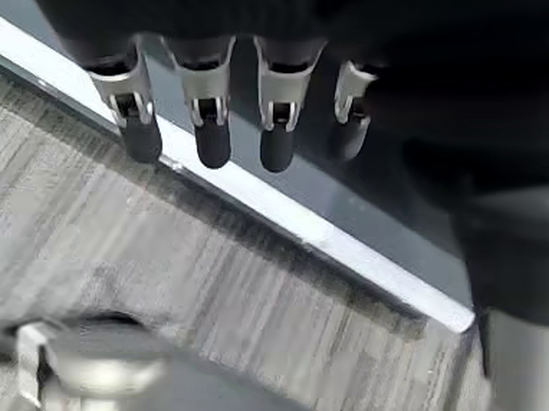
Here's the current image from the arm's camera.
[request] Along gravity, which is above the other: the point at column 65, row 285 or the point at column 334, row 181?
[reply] the point at column 334, row 181
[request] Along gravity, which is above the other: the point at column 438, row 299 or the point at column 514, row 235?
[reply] the point at column 514, row 235
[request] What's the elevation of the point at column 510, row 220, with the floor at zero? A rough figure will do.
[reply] about 62 centimeters
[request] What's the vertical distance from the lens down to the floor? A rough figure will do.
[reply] about 66 centimeters
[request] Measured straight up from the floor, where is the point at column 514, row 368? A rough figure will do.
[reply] about 61 centimeters
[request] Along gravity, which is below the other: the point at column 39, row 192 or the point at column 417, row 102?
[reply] the point at column 39, row 192
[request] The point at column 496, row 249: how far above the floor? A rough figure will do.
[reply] about 62 centimeters
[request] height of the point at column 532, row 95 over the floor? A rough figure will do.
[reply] about 63 centimeters
